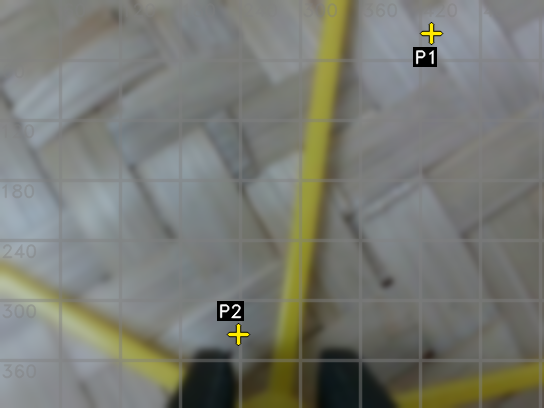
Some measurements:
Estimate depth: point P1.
0.145 meters.

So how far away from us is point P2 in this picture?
0.129 meters.

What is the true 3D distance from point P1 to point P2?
0.071 meters.

